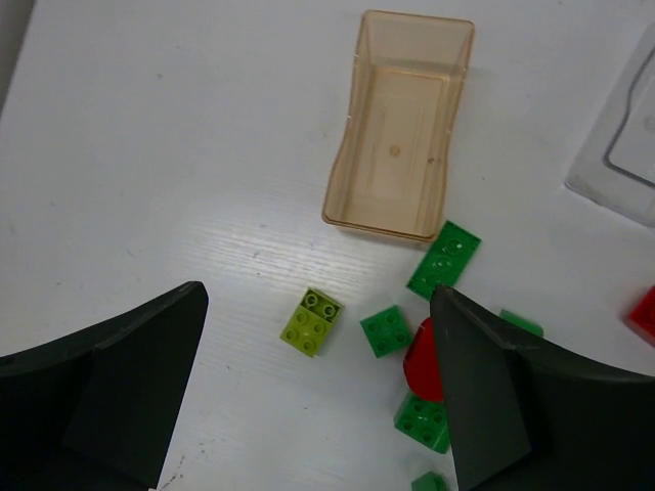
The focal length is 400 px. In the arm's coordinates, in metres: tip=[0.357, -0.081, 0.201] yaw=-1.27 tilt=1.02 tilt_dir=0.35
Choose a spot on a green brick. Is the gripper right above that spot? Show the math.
Green brick: pixel (422, 419)
Spot straight below the gripper: (341, 300)
Offset right in the image ≈ 0.062 m
Offset up in the image ≈ -0.089 m
Image right, in the arm's axes = (cos(yaw), sin(yaw)) = (cos(-1.27), sin(-1.27)) = (0.296, -0.955)
Image up, in the arm's axes = (-sin(yaw), cos(yaw)) = (0.955, 0.296)
Move = offset right × image right + offset up × image up = 0.062 × (0.296, -0.955) + (-0.089) × (0.955, 0.296) = (-0.067, -0.086) m
Goal = tip + move = (0.357, -0.081) + (-0.067, -0.086) = (0.290, -0.167) m
Length of the move = √((-0.067)² + (-0.086)²) = 0.109 m
Lined up (within 0.02 m)? 0.109 ≥ 0.02, so no
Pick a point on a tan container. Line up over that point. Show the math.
Tan container: pixel (387, 179)
Spot straight below the gripper: (341, 300)
Offset right in the image ≈ 0.040 m
Offset up in the image ≈ 0.102 m
Image right, in the arm's axes = (cos(yaw), sin(yaw)) = (cos(-1.27), sin(-1.27)) = (0.296, -0.955)
Image up, in the arm's axes = (-sin(yaw), cos(yaw)) = (0.955, 0.296)
Move = offset right × image right + offset up × image up = 0.040 × (0.296, -0.955) + 0.102 × (0.955, 0.296) = (0.109, -0.008) m
Goal = tip + move = (0.357, -0.081) + (0.109, -0.008) = (0.466, -0.089) m
Length of the move = √(0.109² + (-0.008)²) = 0.109 m
Lined up to begin with (within 0.02 m)? 0.109 ≥ 0.02, so no
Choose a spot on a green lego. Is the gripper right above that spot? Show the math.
Green lego: pixel (446, 258)
Spot straight below the gripper: (341, 300)
Offset right in the image ≈ 0.085 m
Offset up in the image ≈ 0.033 m
Image right, in the arm's axes = (cos(yaw), sin(yaw)) = (cos(-1.27), sin(-1.27)) = (0.296, -0.955)
Image up, in the arm's axes = (-sin(yaw), cos(yaw)) = (0.955, 0.296)
Move = offset right × image right + offset up × image up = 0.085 × (0.296, -0.955) + 0.033 × (0.955, 0.296) = (0.057, -0.071) m
Goal = tip + move = (0.357, -0.081) + (0.057, -0.071) = (0.414, -0.152) m
Length of the move = √(0.057² + (-0.071)²) = 0.091 m
Lined up (within 0.02 m)? 0.091 ≥ 0.02, so no
